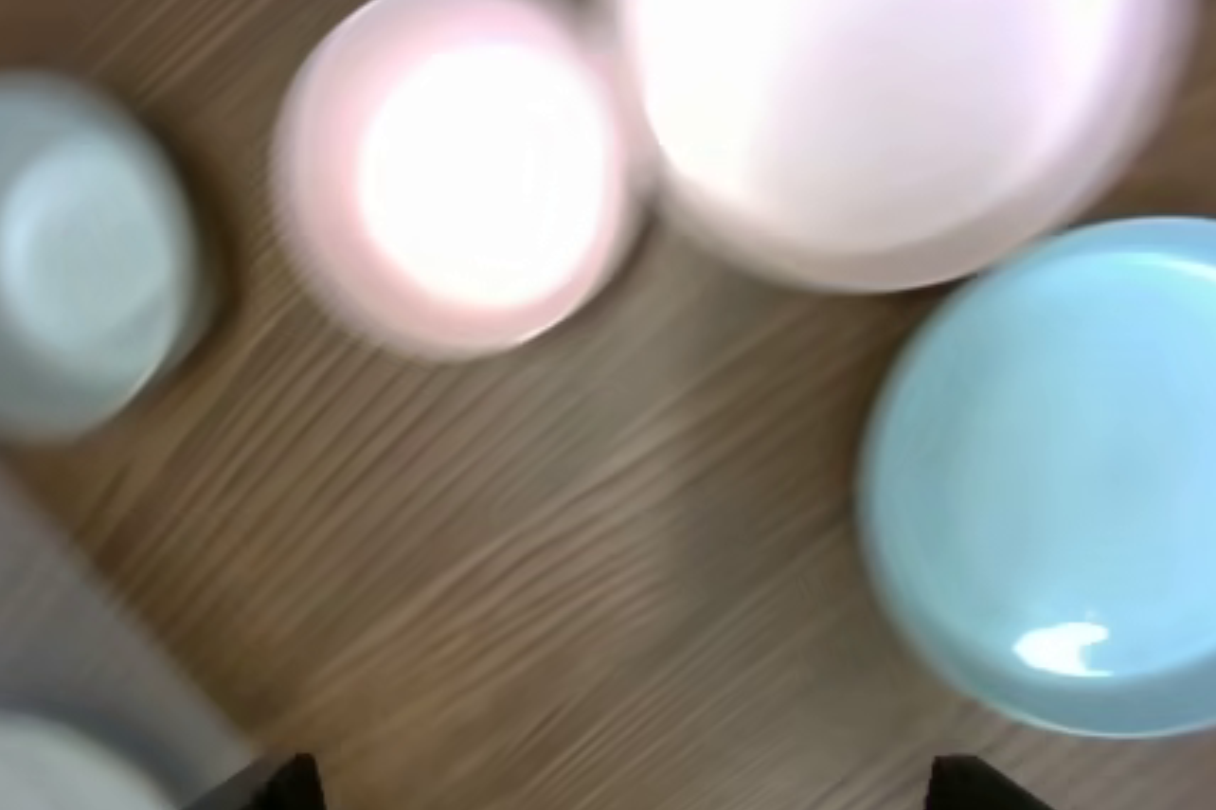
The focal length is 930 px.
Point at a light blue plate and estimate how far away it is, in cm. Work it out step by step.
Location: (1146, 484)
Edge pixels: (1149, 220), (1149, 734)
Apparent size = 734 − 220 = 514 px
Real size ≈ 19.0 cm
Depth = focal length × real size / apparent size = 930 × 19.0 / 514 = 34.4 cm
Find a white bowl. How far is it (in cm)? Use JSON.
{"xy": [29, 237], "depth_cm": 37.1}
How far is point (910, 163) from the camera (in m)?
0.330
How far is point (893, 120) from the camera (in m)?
0.328
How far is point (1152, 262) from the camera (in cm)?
32.6
